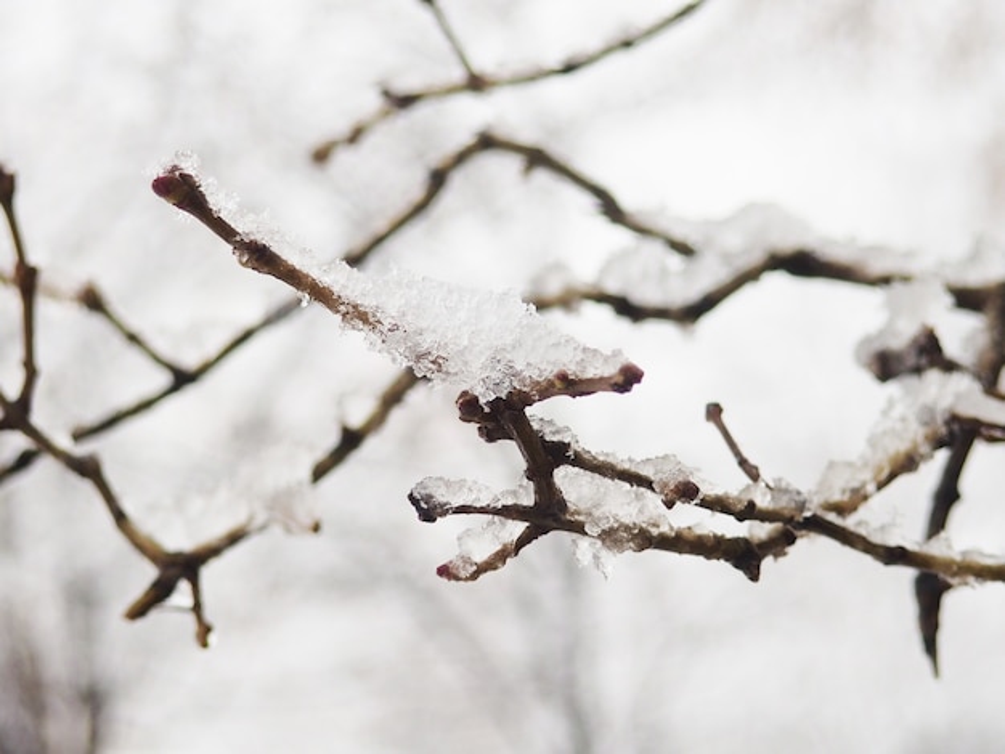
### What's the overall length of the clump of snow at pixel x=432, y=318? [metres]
0.080 metres

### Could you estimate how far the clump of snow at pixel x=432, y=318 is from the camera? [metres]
0.236 metres

